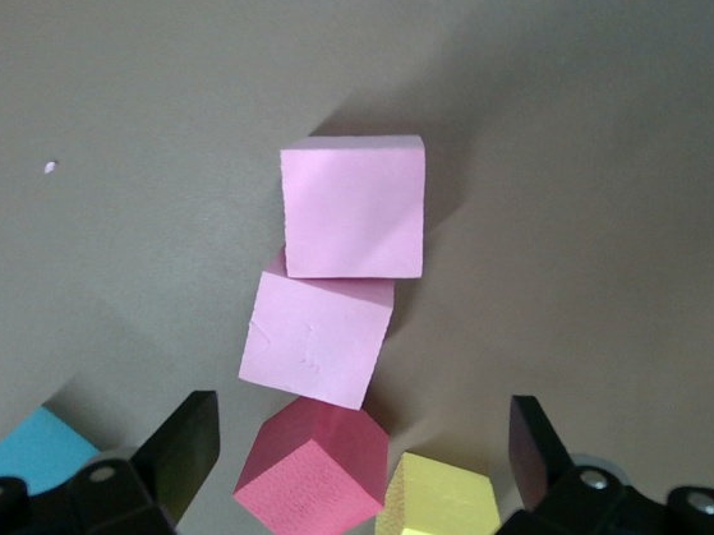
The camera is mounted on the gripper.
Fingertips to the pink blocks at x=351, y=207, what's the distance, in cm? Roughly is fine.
9 cm
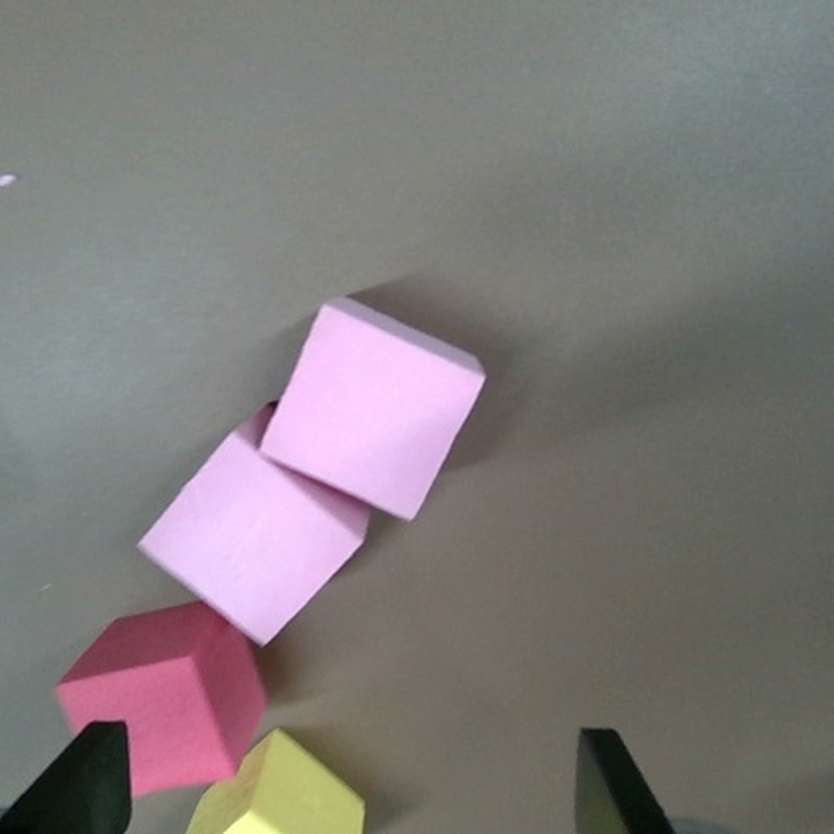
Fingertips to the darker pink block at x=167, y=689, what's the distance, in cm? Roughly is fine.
17 cm
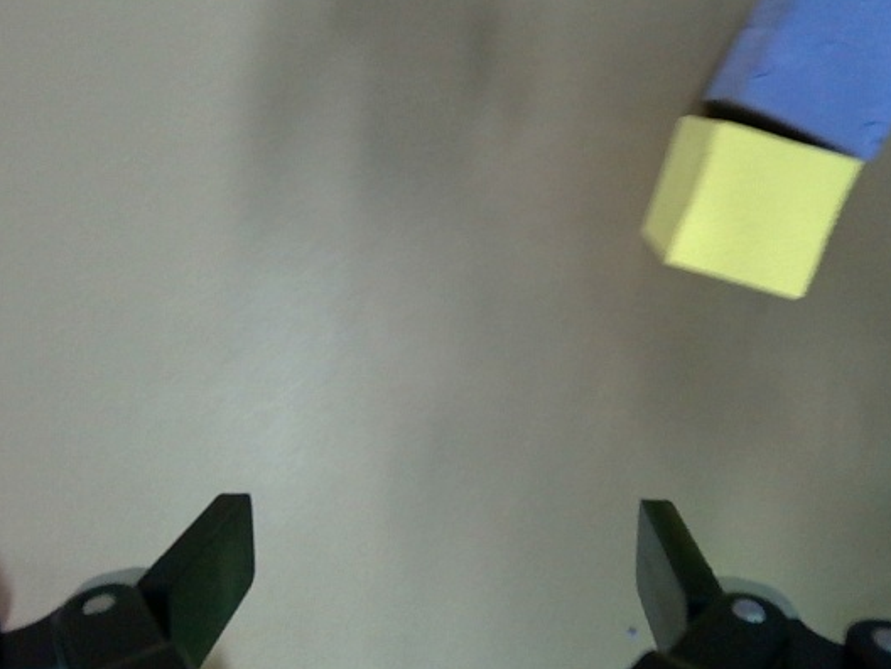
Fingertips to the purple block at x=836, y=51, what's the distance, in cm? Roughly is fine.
23 cm
